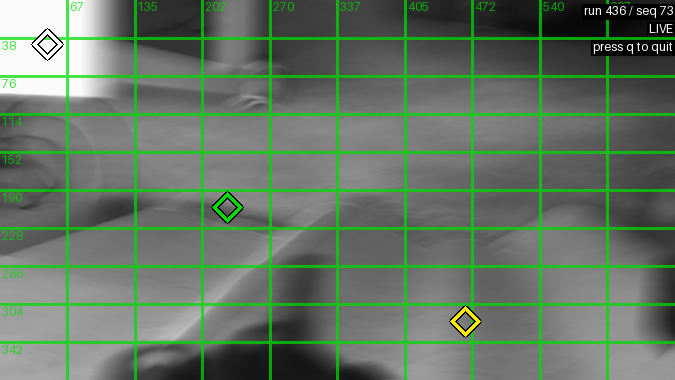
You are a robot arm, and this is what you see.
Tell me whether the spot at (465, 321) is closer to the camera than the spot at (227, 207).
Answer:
Yes
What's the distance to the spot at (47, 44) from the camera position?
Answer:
About 76 cm
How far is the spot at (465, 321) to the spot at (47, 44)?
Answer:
About 60 cm
